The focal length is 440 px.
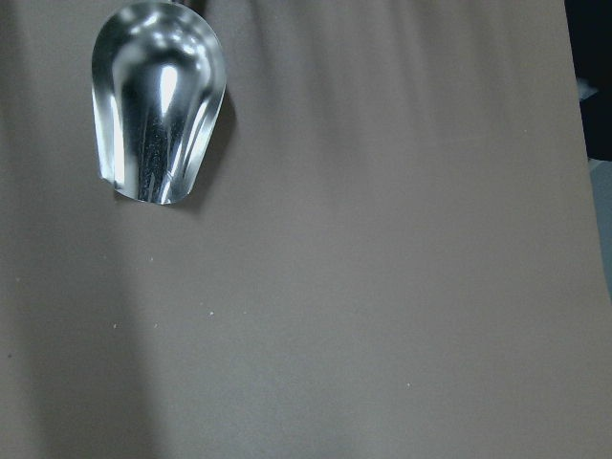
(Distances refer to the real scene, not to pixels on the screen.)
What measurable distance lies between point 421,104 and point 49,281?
346mm

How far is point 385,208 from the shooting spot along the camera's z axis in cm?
39.2

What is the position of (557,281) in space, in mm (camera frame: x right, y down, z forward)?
(237, 51, 418)

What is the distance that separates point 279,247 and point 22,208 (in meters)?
0.205

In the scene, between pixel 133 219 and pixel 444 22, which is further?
pixel 444 22

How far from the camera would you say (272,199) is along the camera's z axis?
1.235 ft

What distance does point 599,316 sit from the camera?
42.5cm

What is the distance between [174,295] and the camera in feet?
1.195

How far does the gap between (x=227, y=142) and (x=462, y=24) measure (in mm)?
239

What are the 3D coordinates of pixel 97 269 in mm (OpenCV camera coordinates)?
(-169, 33, 355)

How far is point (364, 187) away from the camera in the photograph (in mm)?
389

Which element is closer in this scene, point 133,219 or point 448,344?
point 133,219

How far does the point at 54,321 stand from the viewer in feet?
1.148

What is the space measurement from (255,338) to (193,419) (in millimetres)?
82

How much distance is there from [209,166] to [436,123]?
0.205 m

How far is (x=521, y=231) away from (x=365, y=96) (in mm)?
192

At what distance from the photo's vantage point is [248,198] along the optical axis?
0.373 m

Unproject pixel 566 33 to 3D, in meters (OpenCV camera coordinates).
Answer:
(0.247, -0.185, 0.419)

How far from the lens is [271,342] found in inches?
14.83

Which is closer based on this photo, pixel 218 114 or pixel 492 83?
pixel 218 114

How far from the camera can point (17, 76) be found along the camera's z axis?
34.5cm
